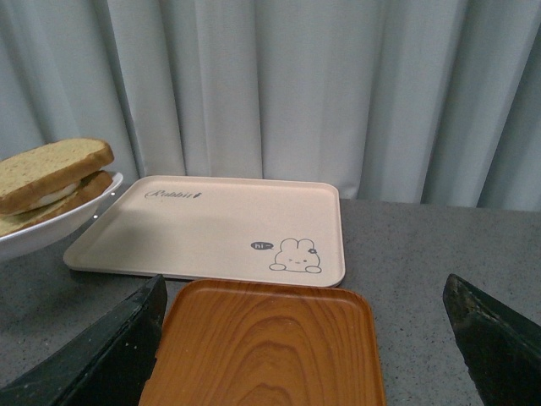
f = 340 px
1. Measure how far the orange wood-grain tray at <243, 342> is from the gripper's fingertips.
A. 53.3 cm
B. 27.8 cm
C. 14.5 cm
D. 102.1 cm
B
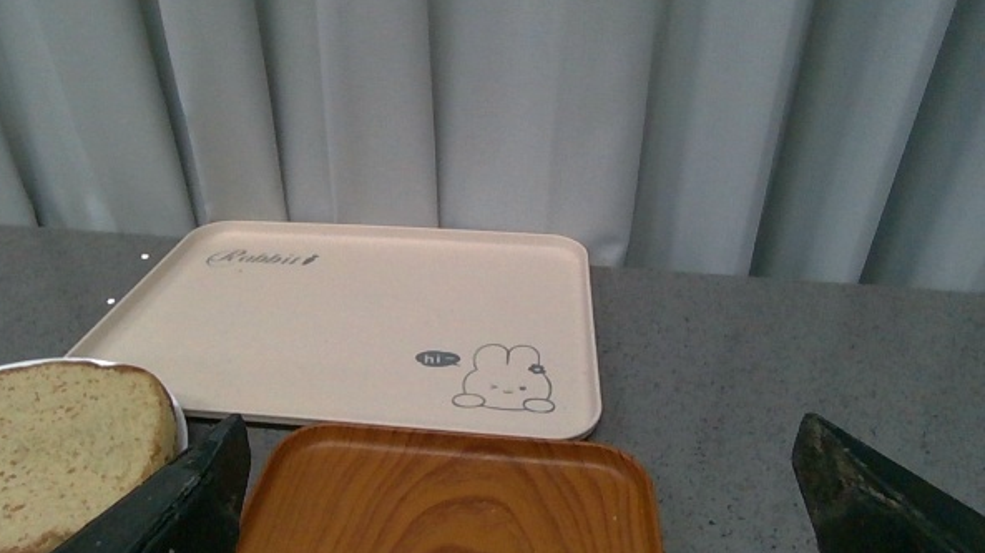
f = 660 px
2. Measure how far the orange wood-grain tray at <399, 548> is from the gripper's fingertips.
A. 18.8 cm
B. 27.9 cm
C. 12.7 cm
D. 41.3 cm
B
